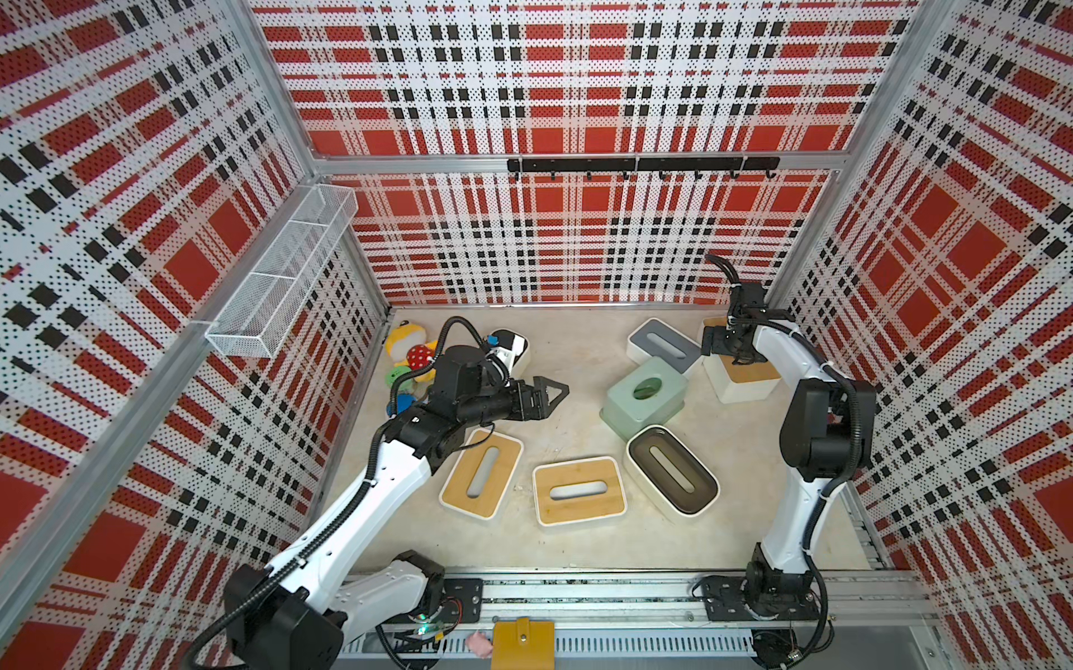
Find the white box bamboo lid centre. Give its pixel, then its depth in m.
(590, 488), 0.873 m
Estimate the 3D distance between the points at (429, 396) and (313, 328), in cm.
54.8
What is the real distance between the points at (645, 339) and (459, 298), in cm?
59.0
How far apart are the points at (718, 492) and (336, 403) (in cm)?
91.7
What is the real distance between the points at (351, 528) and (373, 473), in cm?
6.4
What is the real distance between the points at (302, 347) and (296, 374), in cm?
6.6
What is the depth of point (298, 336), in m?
0.887
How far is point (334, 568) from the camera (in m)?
0.414
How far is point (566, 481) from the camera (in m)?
0.843
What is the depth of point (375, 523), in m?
0.464
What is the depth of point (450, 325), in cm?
59.2
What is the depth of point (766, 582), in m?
0.657
